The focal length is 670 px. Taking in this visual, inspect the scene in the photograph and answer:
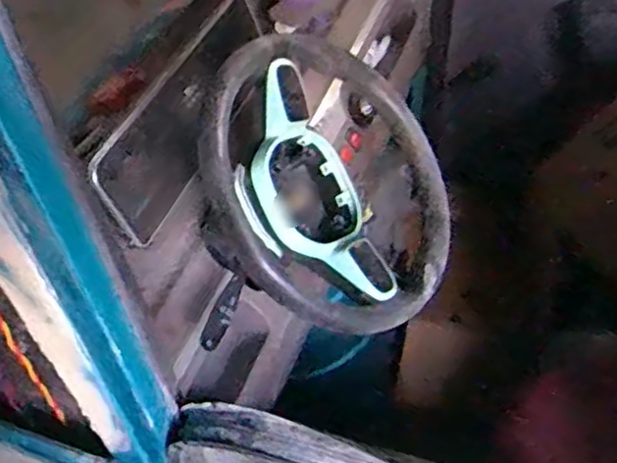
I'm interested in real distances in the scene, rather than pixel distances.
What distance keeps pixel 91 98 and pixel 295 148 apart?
0.406 m

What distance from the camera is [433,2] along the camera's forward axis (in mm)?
1507

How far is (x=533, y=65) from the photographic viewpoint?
138.4 cm

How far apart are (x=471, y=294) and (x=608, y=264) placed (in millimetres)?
359

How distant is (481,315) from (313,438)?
869 mm

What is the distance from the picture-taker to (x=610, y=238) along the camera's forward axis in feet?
3.431

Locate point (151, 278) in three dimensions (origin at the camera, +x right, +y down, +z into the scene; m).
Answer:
(-0.194, 0.058, 0.824)

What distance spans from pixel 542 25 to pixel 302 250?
35.73 inches

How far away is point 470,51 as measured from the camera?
58.37 inches

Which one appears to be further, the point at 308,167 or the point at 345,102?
the point at 345,102

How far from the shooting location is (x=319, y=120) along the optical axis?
1060mm

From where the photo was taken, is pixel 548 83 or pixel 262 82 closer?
pixel 262 82

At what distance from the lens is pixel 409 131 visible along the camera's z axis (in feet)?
2.853

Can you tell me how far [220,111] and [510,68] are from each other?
95.2 centimetres

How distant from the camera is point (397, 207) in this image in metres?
1.556

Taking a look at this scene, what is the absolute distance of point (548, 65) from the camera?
1358 millimetres

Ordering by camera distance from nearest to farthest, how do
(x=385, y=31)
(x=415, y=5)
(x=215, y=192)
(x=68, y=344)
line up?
(x=68, y=344), (x=215, y=192), (x=385, y=31), (x=415, y=5)

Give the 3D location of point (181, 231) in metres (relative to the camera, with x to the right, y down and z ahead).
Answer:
(-0.162, -0.001, 0.853)

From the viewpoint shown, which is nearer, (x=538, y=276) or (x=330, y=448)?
(x=330, y=448)

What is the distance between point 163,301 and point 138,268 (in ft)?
0.244

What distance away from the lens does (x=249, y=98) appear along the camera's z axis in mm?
731

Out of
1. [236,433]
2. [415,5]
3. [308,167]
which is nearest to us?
[236,433]

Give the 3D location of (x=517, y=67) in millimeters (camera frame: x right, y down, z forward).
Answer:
(437, -344, 1409)
